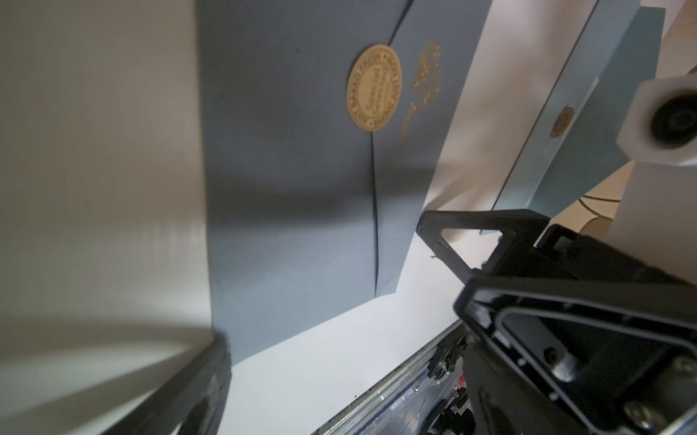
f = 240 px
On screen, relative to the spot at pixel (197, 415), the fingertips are higher.
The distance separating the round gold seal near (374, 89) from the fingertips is 3.7 in.
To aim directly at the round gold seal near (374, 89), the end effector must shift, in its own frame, up.
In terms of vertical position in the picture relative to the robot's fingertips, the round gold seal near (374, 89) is further up.
